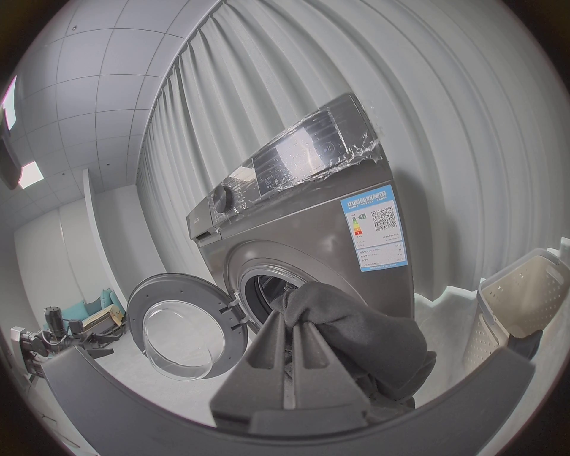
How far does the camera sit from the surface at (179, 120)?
113.5 cm or so.
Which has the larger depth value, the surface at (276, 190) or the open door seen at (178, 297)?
The open door seen at (178, 297), I'd say.
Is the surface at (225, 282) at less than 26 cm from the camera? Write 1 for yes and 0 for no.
0
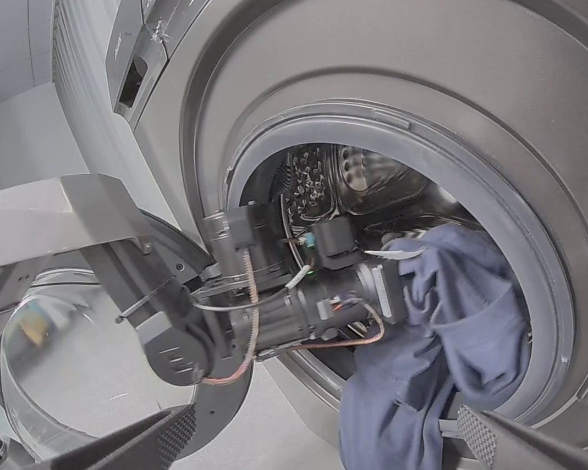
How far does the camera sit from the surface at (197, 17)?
16.6 cm or so.
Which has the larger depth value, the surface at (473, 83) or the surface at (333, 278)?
The surface at (333, 278), I'd say.
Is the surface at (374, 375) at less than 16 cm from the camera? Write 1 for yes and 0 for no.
0
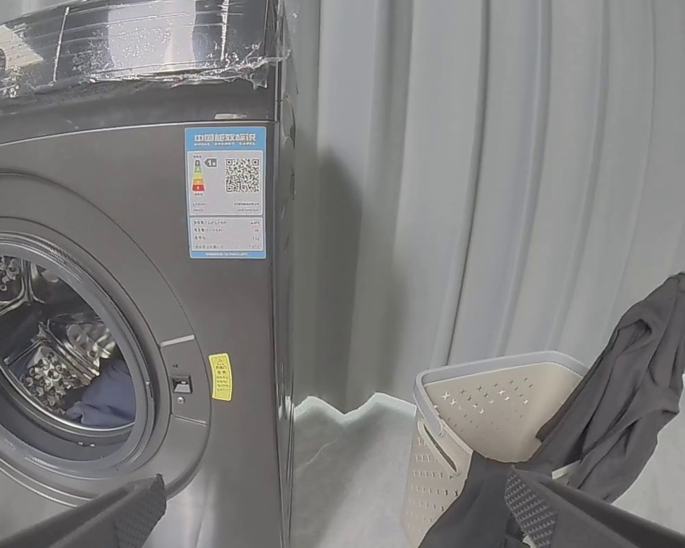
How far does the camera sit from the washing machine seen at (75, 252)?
29.8 cm or so.
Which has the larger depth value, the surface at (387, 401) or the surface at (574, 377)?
The surface at (387, 401), I'd say.
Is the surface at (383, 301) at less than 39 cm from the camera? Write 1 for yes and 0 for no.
0
